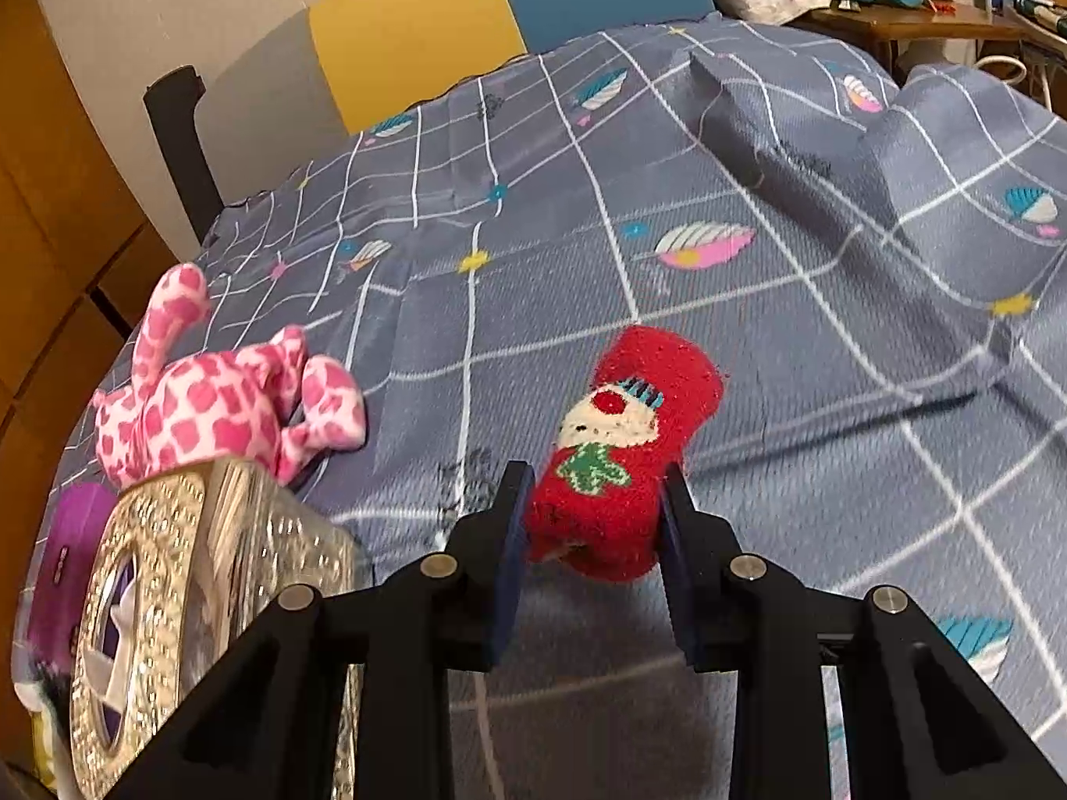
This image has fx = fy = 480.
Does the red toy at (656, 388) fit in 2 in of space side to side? Yes.
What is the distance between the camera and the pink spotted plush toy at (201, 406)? I'd estimate 17.9 cm.
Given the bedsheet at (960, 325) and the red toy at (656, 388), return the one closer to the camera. I'd say the red toy.
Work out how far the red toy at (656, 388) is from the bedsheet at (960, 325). Estimated: 18.4 cm.
